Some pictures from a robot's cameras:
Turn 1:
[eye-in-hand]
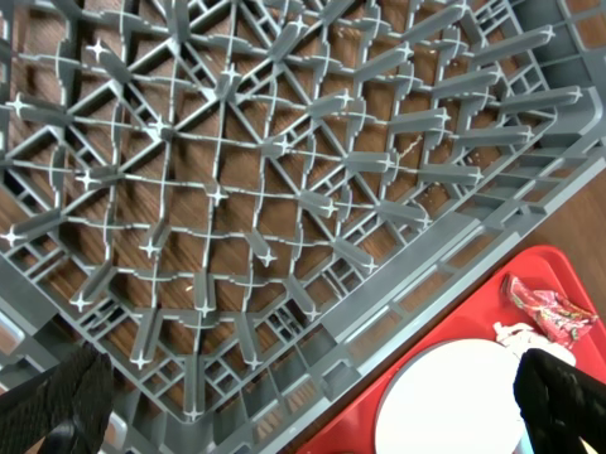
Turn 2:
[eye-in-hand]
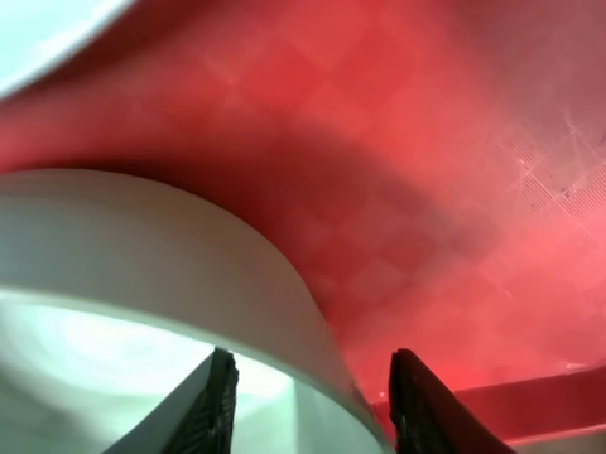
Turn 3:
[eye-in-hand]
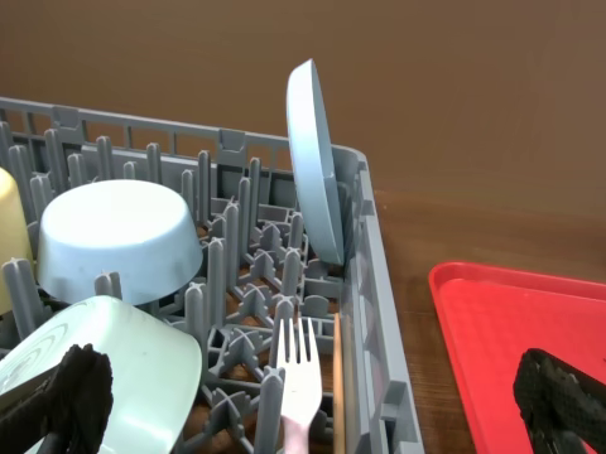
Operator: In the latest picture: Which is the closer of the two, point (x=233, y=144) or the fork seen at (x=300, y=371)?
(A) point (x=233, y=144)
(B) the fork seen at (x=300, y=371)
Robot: (B)
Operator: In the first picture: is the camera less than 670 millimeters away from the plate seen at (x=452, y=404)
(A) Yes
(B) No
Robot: (A)
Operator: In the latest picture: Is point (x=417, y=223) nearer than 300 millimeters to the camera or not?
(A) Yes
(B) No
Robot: (B)
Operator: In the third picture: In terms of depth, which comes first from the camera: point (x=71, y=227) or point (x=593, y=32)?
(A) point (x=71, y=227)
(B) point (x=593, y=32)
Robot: (A)
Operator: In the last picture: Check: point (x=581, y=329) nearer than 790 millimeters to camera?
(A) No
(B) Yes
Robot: (B)
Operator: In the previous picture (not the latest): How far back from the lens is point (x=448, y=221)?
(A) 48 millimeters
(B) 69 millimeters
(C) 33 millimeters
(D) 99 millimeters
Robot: (D)
